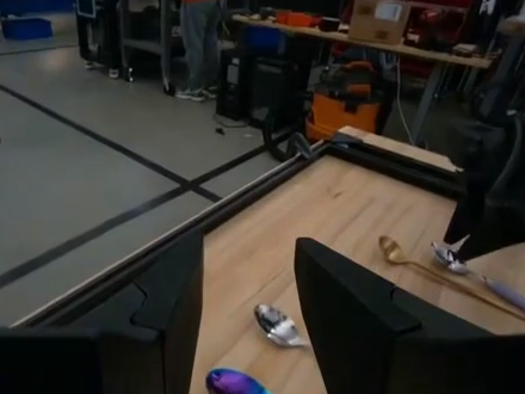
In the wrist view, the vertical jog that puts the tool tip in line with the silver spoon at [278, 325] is 0.196 meters down.
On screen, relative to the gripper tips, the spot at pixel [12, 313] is lower.
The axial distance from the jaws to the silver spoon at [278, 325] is 0.212 meters.
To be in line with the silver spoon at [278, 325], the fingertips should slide 0.045 meters right.
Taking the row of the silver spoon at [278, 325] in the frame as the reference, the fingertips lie above it.
